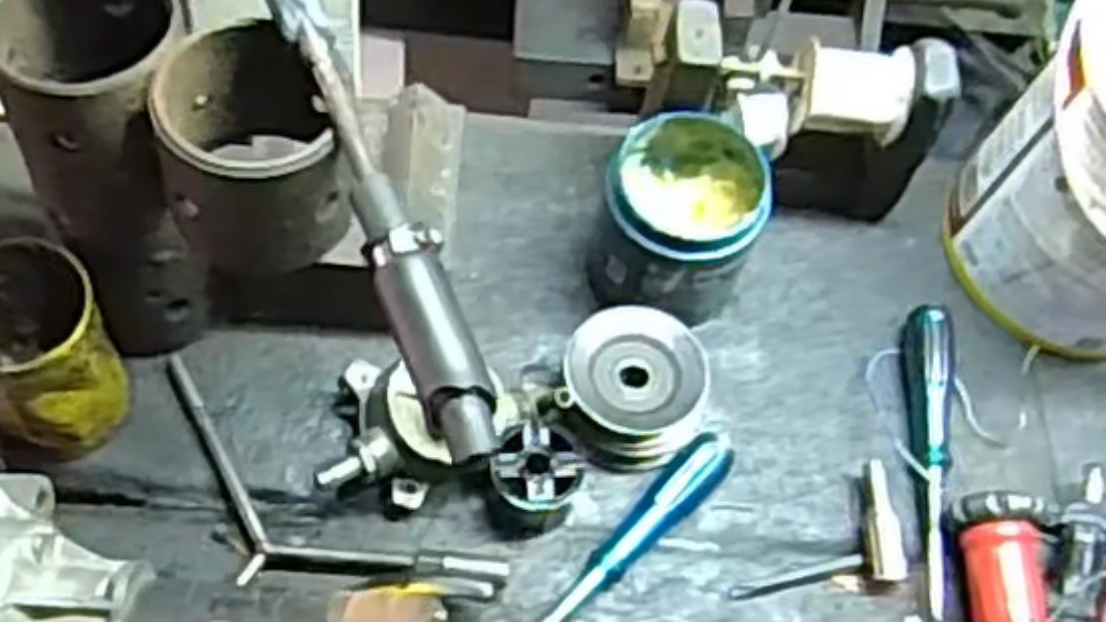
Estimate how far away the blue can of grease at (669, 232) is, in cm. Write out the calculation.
Edges: (706, 113), (662, 312)
Physical span ≈ 12.0 cm
Apparent span = sqrt((706 - 662)^2 + (312 - 113)^2) = 204 px
Focal length ≈ 1250 px
Distance = focal length * physical span / apparent span = 1250 * 12.0 / 204 = 73.5 cm
